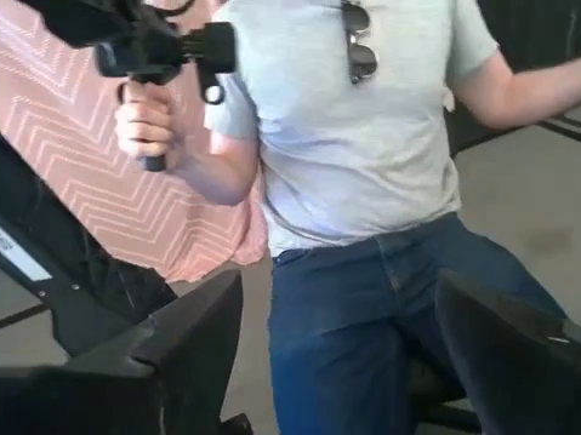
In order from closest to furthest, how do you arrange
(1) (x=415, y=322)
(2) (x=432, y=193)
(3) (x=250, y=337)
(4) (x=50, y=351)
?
(1) (x=415, y=322) → (2) (x=432, y=193) → (3) (x=250, y=337) → (4) (x=50, y=351)

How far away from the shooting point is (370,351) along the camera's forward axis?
47.9 cm

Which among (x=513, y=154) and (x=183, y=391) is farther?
(x=513, y=154)

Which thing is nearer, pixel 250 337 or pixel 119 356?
pixel 119 356

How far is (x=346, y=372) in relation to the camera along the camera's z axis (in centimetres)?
46.9

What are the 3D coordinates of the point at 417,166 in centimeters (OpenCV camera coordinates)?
(17.8, -7.1, 54.1)

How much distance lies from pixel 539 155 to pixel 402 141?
1538 millimetres

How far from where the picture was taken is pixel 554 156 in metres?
1.68

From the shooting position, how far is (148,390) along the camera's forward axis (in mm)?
56

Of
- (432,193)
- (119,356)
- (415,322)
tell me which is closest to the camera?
(119,356)

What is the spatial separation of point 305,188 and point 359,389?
26.9 centimetres

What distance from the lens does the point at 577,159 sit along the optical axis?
1643 millimetres

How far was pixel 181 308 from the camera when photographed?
0.262 feet

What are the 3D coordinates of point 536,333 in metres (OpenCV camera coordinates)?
(0.044, 0.021, 0.068)

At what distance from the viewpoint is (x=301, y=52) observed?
470 millimetres

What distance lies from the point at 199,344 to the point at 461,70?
0.60 m

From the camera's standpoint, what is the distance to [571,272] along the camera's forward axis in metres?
1.21

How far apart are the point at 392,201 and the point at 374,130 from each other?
103mm

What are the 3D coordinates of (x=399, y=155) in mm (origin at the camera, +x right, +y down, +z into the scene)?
(148, -84, 527)

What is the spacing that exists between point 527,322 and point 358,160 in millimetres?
465

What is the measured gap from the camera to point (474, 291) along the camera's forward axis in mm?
88

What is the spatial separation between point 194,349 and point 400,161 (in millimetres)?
498

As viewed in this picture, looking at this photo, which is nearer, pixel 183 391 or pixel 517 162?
pixel 183 391
